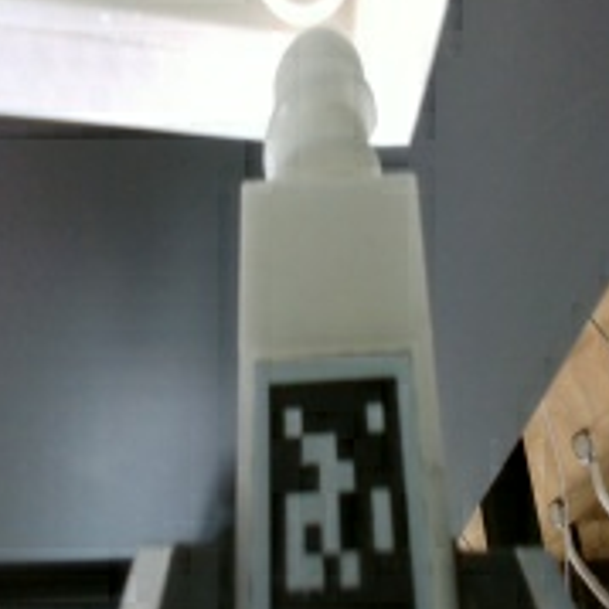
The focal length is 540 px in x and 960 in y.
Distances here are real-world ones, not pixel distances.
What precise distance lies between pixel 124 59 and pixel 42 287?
123mm

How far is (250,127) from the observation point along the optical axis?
18.1 centimetres

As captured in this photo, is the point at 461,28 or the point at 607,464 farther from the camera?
the point at 607,464

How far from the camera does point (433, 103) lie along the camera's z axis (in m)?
0.224

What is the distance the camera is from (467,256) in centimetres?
27.4

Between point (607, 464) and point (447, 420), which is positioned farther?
point (607, 464)

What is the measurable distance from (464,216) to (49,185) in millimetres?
188

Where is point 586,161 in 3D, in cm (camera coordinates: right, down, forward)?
(13.0, -3.7, 24.8)

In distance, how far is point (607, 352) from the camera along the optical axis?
1.735 m

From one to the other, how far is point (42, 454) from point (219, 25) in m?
0.240

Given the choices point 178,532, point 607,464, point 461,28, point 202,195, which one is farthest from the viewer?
point 607,464

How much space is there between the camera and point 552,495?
217.5 centimetres

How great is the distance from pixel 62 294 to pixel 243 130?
129 mm

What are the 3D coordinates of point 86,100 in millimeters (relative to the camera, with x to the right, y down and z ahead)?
(-68, -36, 169)

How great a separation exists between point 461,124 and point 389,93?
0.062 metres

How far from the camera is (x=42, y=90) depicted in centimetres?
16.7

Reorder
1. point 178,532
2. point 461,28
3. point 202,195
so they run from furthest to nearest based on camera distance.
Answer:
point 178,532 > point 202,195 > point 461,28

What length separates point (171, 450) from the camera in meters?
0.345

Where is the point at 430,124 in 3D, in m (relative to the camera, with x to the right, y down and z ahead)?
(0.054, -0.043, 0.229)

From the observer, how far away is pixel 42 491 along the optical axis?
0.356 meters

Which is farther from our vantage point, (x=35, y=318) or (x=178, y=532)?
(x=178, y=532)

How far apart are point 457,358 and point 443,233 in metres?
0.072

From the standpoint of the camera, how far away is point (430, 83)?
0.219 m
